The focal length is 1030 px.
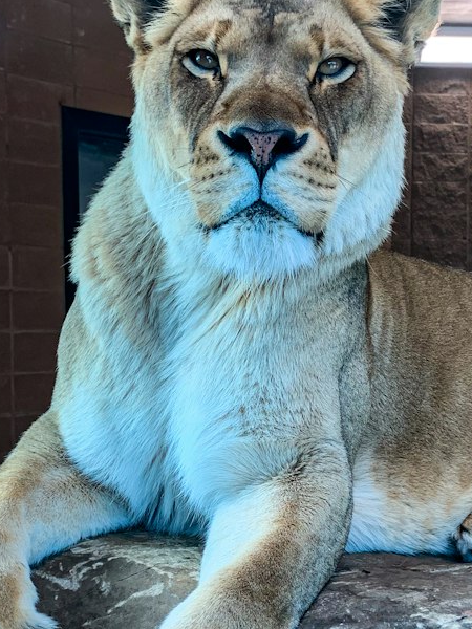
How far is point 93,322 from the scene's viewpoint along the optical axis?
7.57ft

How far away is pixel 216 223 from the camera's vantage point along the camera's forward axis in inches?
76.9

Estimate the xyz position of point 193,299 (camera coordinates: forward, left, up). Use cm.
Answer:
(220, 9, 3)

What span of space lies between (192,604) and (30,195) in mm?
5079

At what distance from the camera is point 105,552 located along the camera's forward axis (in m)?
2.17

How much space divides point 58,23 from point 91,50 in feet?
0.89

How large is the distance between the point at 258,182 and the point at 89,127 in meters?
5.01

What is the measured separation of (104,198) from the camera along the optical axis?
2.50 meters

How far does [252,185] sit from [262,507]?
63cm

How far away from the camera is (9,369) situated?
637cm

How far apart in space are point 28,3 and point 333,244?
481cm

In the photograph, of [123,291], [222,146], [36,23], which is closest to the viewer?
[222,146]

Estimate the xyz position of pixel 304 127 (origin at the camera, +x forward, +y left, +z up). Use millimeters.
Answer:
(1922, -128, 344)

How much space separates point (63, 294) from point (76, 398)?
4378mm

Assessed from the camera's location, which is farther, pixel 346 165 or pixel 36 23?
pixel 36 23

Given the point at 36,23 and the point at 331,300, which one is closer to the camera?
the point at 331,300

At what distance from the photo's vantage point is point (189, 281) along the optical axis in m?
2.19

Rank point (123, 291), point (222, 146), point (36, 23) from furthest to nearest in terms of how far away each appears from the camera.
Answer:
point (36, 23) > point (123, 291) > point (222, 146)

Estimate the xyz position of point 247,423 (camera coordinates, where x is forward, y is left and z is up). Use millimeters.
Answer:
(2104, -23, -223)

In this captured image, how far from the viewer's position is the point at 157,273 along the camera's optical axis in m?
2.25

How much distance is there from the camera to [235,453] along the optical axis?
2.10m

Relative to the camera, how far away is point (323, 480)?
2065 millimetres

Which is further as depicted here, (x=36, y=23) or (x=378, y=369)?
(x=36, y=23)
